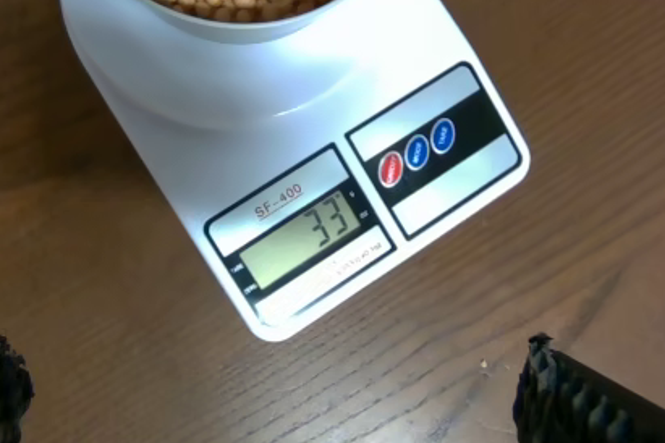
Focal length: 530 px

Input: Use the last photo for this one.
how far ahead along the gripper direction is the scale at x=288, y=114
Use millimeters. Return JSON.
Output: {"answer_mm": 146}
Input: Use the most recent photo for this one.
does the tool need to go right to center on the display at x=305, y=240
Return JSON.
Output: {"answer": true}
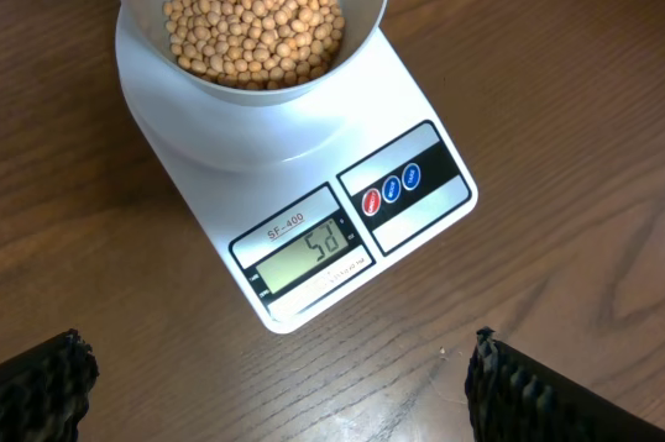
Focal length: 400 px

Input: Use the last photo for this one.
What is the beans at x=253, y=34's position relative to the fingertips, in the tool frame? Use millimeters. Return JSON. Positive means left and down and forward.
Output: {"left_mm": 14, "down_mm": -68, "forward_mm": 148}
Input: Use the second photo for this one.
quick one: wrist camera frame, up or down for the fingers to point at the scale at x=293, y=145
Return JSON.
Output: {"answer": "up"}
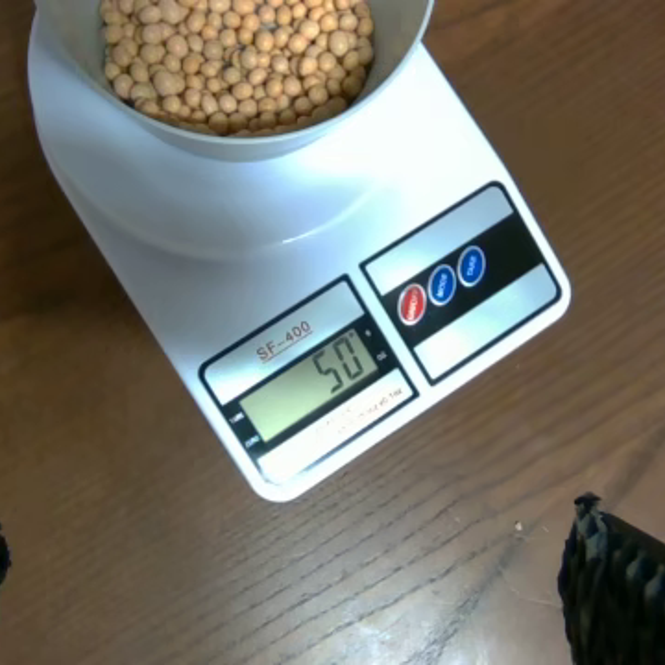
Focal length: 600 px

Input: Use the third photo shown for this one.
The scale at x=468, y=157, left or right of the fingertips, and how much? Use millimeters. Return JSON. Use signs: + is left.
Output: {"left_mm": -72}
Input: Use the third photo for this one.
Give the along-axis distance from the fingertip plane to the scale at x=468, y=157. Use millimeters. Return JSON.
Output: {"answer_mm": 173}
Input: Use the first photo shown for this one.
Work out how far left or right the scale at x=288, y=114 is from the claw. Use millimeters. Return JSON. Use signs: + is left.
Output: {"left_mm": -6}
